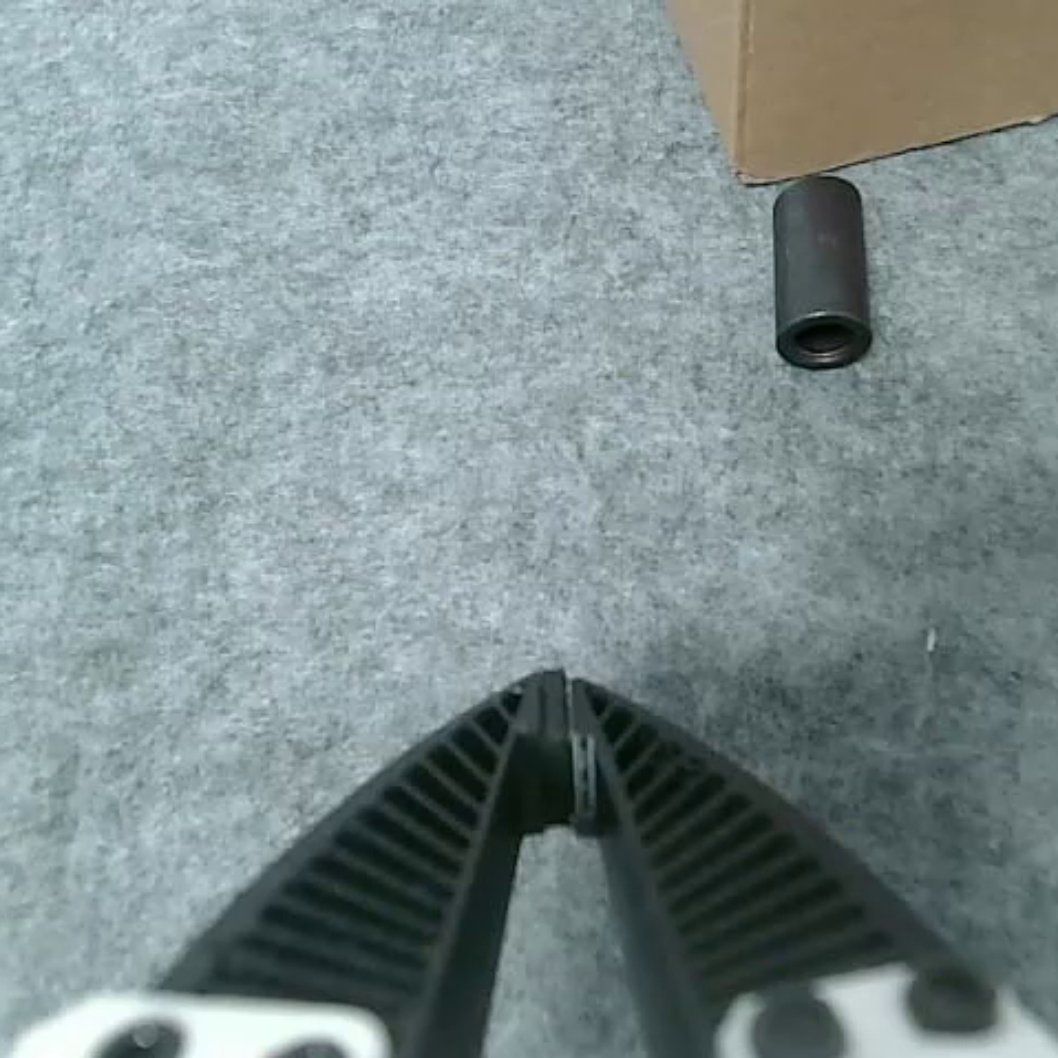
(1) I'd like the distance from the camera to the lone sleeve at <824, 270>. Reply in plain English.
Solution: The lone sleeve at <824, 270> is at a depth of 7.5 in.
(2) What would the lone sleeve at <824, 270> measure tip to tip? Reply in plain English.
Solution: The length of the lone sleeve at <824, 270> is about 1.5 in.
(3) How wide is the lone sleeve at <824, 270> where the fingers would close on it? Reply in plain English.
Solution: For the lone sleeve at <824, 270>, the width is 0.7 in.
